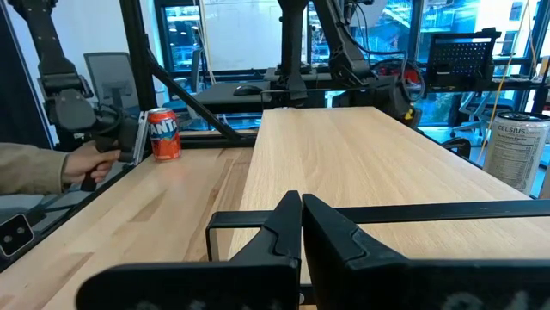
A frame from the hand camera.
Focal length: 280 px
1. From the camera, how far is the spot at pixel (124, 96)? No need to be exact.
Estimated at 259cm.
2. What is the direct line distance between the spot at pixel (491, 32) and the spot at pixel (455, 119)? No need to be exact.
Around 196cm.
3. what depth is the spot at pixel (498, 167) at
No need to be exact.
About 37cm.
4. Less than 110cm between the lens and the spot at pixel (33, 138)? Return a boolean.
false
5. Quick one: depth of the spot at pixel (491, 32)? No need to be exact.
Its depth is about 186cm.
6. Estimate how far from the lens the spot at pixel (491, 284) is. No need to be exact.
Maybe 4cm.
